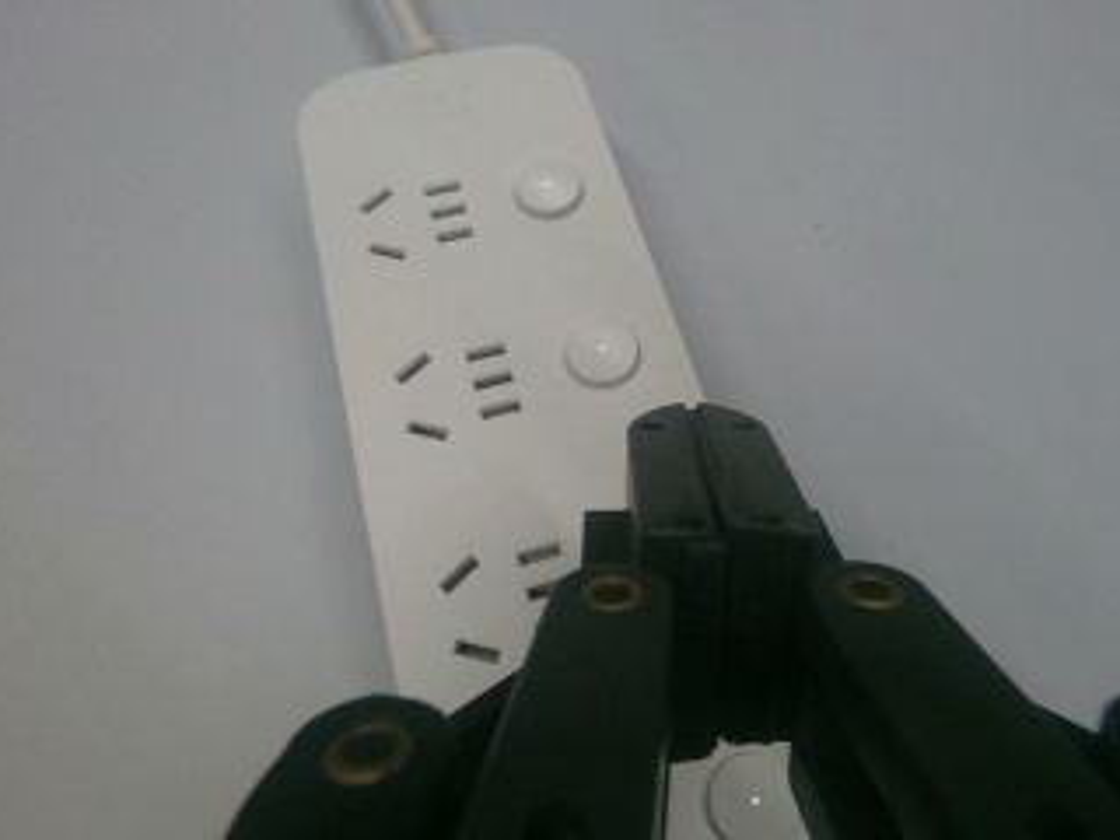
> Give me the range from the camera to the round button seen at 551,183. Roughly is fine.
16 cm
